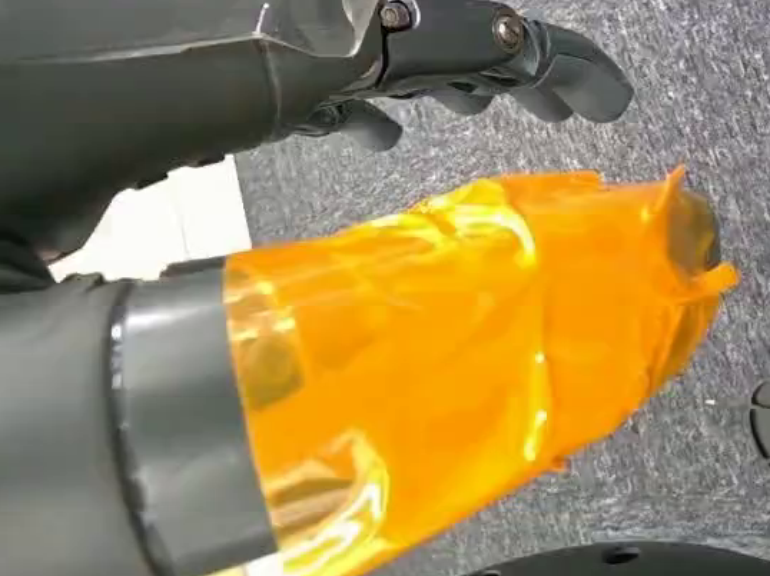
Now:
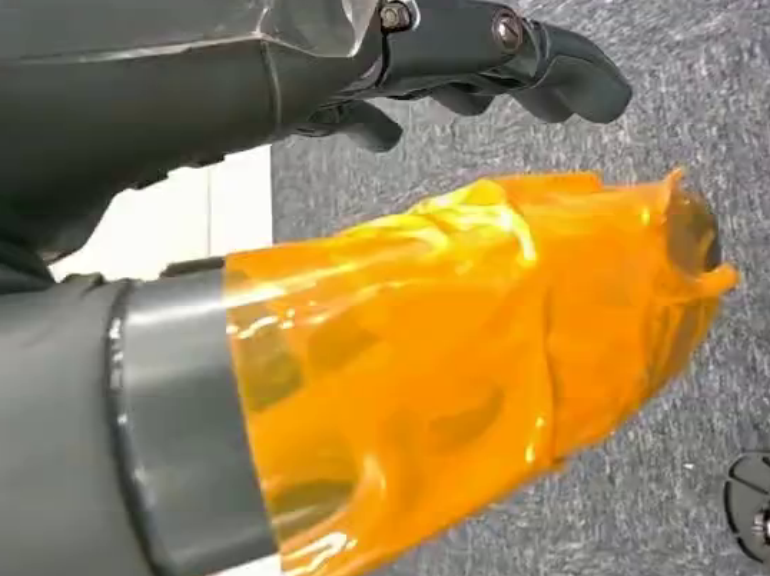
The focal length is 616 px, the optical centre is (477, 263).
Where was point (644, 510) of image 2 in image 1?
[673, 454]
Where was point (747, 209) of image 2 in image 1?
[728, 137]
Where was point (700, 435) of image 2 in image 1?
[717, 369]
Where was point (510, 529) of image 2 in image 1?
[542, 497]
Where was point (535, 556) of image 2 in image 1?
[572, 519]
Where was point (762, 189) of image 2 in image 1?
[739, 114]
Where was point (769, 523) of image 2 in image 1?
out of view
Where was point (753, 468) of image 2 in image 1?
out of view
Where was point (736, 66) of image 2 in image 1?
out of view
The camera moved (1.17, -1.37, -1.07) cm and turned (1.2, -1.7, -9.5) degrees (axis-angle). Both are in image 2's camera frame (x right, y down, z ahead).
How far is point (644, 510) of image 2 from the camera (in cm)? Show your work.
Match in image 1: (673, 454)
Lens distortion: small
Without the rotation = (673, 454) rotated by (-1.2, 1.7, 9.5) degrees = (659, 502)
Shift in x = 659 - 644 = 15 px
Pixels from centre = 659 - 477 = 182 px
Depth = (focal length × move right - pixels from centre × move ahead) / shift = (616 × 1.17 - 182 × (-1.07)) / 15 = (720.72 - (-194.74)) / 15 = 915.46 / 15 = 61.0 cm
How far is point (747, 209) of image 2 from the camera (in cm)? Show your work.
Match in image 1: (728, 137)
Lens distortion: small
Without the rotation = (728, 137) rotated by (-1.2, 1.7, 9.5) degrees = (765, 194)
Shift in x = 765 - 747 = 18 px
Pixels from centre = 765 - 477 = 288 px
Depth = (focal length × move right - pixels from centre × move ahead) / shift = (616 × 1.17 - 288 × (-1.07)) / 18 = (720.72 - (-308.16)) / 18 = 1028.88 / 18 = 57.2 cm
